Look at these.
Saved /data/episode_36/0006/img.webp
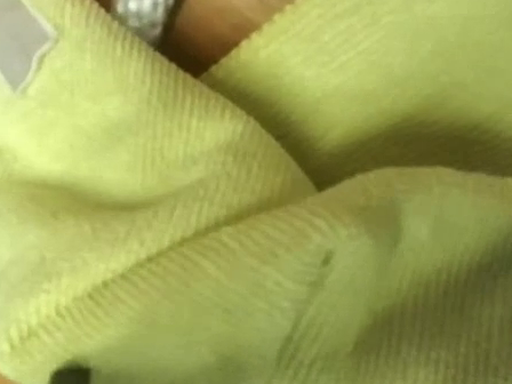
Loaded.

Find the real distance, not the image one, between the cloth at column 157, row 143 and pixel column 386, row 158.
5.3 centimetres
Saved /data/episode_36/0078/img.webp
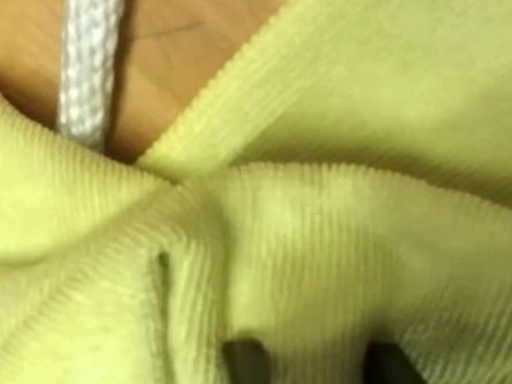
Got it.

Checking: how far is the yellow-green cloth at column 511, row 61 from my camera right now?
17.0 centimetres
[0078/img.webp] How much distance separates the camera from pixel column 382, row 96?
17.9 centimetres
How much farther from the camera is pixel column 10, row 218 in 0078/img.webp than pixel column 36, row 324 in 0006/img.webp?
5.0 centimetres
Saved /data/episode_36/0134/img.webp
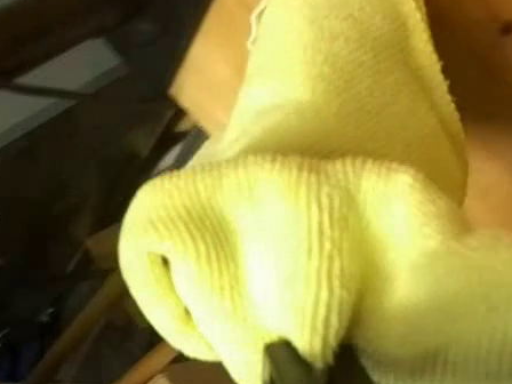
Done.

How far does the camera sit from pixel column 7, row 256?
169.0 centimetres
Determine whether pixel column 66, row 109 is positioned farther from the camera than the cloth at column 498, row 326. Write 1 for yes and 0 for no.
1
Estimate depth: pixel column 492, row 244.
16.8 centimetres
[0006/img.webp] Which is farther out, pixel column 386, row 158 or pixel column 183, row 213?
Pixel column 386, row 158
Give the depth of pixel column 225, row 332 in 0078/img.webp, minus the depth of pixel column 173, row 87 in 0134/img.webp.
-25.5 centimetres
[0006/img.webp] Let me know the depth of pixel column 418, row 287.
15.5 centimetres
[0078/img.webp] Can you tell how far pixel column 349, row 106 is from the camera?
18.1 centimetres
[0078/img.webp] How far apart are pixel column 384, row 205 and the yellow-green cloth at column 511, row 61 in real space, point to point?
3.7 centimetres
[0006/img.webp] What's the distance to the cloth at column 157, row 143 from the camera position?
17.1 centimetres
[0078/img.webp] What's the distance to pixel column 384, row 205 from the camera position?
16.4 centimetres
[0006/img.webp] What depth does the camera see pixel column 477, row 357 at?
15.6 centimetres
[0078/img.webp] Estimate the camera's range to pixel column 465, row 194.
16.9 centimetres
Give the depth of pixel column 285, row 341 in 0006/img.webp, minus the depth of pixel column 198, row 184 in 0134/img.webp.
-2.5 centimetres
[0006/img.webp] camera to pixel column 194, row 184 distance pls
16.5 centimetres
